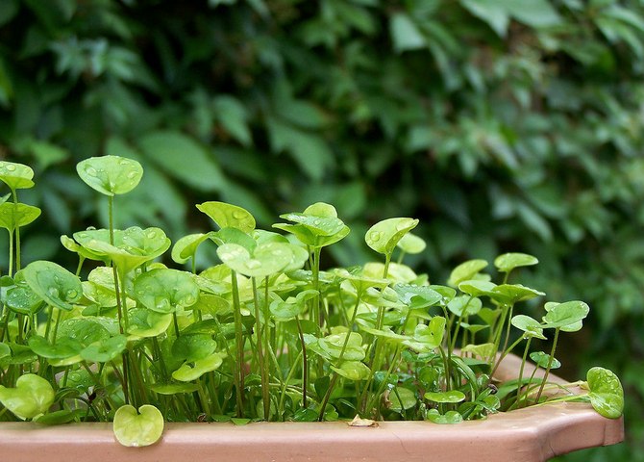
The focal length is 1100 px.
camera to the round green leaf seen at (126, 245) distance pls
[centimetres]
Approximately 37.1 cm.
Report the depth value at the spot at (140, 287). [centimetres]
Approximately 35.1 cm.
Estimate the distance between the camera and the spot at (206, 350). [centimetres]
Approximately 35.4 cm.
